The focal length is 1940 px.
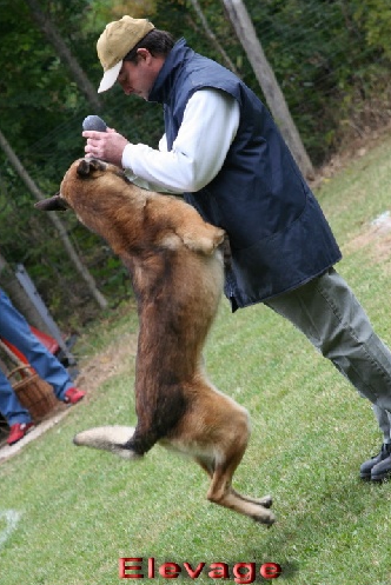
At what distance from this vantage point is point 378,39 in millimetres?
29068

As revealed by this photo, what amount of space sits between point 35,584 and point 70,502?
273 centimetres

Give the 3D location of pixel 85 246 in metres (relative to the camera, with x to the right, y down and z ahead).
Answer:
(-1.68, -0.70, 29.57)

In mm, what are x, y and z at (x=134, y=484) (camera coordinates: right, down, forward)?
(-415, 1312, 13249)

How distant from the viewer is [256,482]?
421 inches

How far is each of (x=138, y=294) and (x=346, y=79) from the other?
21.4 m

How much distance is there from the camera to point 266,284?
8.67 meters

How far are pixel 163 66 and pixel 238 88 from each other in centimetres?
51

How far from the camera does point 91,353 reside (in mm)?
24239

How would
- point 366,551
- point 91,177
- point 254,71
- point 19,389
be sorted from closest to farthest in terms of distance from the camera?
point 366,551 < point 91,177 < point 19,389 < point 254,71

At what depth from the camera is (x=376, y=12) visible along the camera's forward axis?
29145 mm

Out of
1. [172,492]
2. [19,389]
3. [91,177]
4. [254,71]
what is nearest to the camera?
[91,177]

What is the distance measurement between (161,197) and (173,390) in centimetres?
104

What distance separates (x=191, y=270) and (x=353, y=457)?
5.73 ft

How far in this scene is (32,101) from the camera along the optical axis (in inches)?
1129

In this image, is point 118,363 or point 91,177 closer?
point 91,177

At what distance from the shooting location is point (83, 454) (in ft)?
53.1

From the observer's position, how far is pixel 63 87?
2981 centimetres

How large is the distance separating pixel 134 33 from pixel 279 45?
21.2 meters

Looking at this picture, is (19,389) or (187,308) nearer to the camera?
(187,308)

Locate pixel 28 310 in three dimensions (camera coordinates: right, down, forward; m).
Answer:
(-2.17, 0.23, 25.29)

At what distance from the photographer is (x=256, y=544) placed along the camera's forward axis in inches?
361

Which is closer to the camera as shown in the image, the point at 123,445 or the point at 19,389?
the point at 123,445
